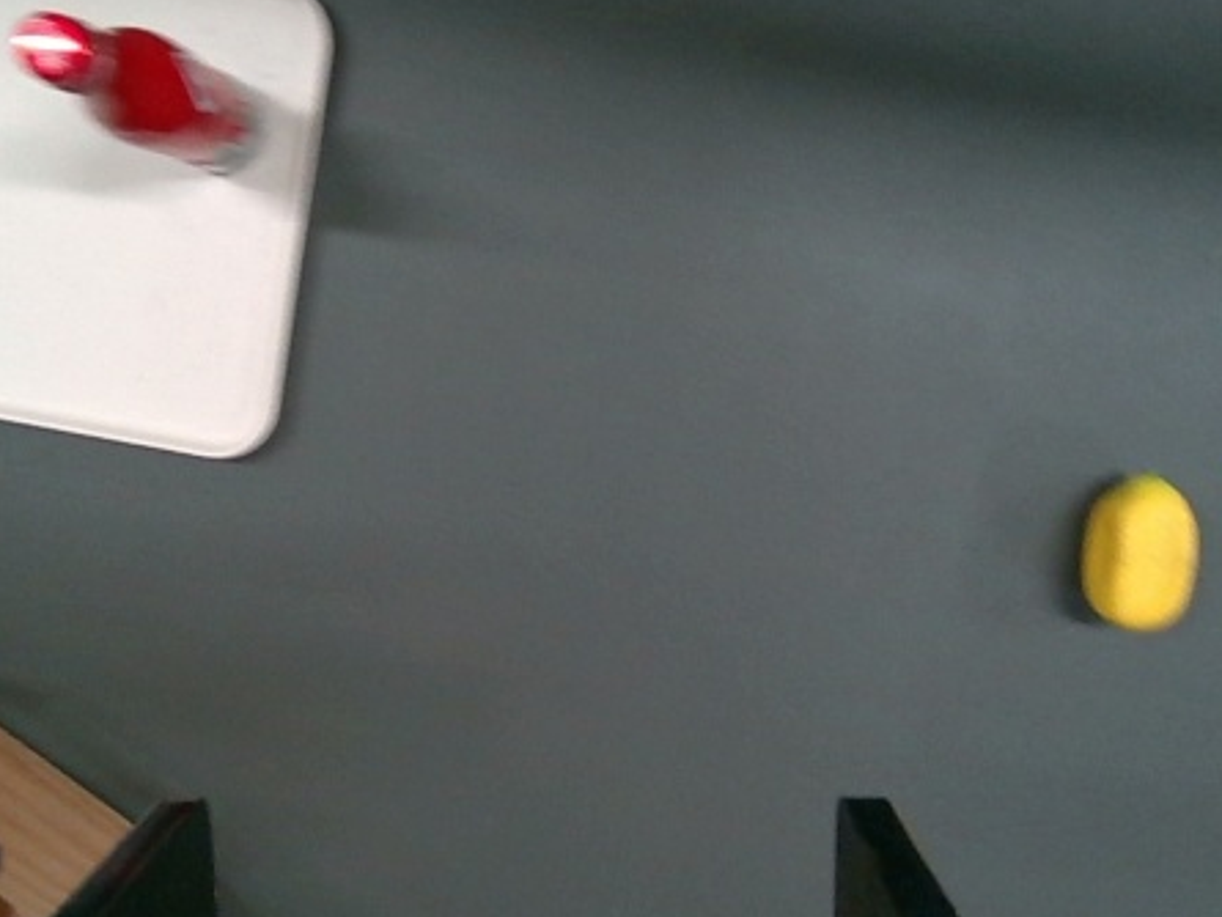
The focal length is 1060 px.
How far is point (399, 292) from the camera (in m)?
0.597
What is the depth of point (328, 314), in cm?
59.9
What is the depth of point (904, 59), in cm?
58.1
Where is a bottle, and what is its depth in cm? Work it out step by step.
Location: (141, 83)
Endpoints: (110, 128), (163, 38)
Size in pixels = √((163 − 110)² + (128 − 38)²) = 104 px
Real size ≈ 4.7 cm
Distance = focal length × real size / size in pixels = 1060 × 4.7 / 104 = 47.9 cm
